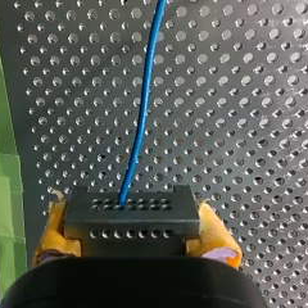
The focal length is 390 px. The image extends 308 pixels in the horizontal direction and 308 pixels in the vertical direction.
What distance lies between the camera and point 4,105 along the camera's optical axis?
1.283 ft

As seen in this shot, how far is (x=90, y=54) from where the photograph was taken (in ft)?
1.198

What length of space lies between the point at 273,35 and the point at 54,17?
0.197 m

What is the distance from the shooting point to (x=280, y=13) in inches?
13.42

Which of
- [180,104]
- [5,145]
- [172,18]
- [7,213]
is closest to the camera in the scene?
[172,18]

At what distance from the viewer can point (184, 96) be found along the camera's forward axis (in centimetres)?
37.3

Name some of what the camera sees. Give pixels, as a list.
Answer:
- grey connector [132, 218]
- blue cable [142, 109]

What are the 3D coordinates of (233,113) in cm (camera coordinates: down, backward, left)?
(-3.8, -37.6, -7.5)

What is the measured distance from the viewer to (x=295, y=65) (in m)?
0.356

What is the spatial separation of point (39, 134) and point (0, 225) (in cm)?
13.1

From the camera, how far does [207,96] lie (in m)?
0.372

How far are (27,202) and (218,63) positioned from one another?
25.6 centimetres

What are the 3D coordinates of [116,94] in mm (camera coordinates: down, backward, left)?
(-58, -378, 37)

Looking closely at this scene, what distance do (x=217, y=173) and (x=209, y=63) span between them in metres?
0.111

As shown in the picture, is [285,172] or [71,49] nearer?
[71,49]

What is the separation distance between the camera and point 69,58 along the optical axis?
0.368 metres

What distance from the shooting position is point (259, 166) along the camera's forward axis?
0.393 metres

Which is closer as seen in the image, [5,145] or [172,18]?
[172,18]
